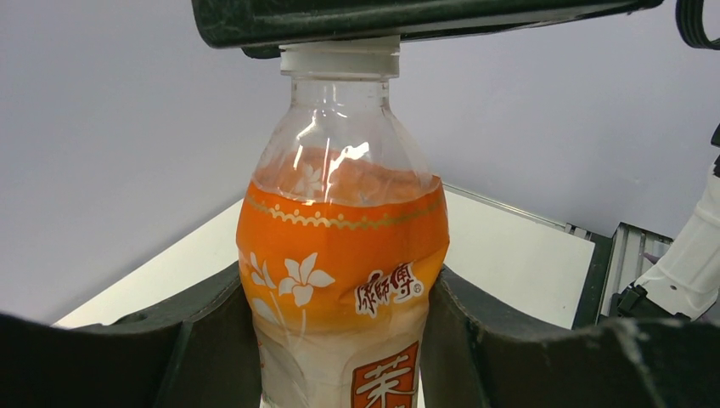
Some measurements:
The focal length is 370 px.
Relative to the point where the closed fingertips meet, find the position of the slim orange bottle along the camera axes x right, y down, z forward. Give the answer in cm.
(0.2, -0.9, -6.8)
